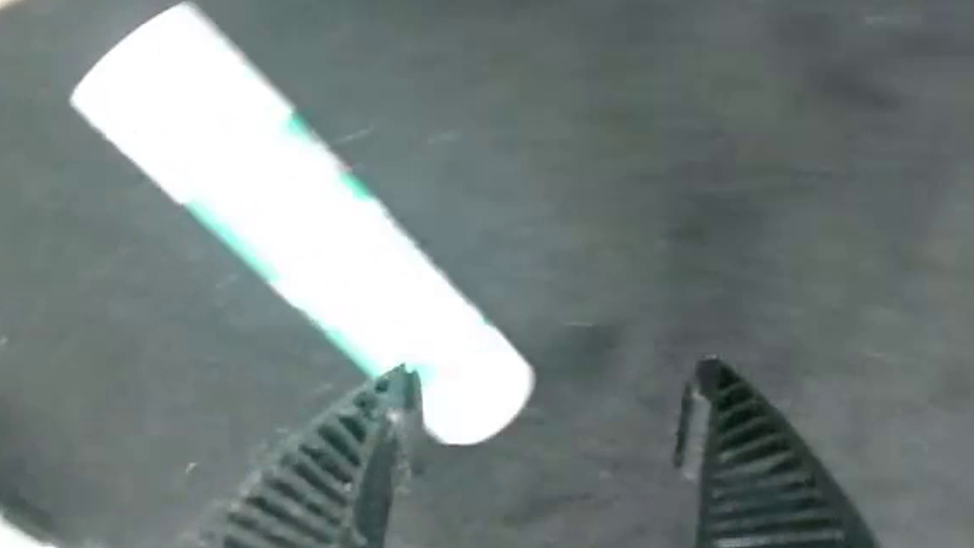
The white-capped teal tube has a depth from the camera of 5.3 in.
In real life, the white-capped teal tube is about 3.9 in long.
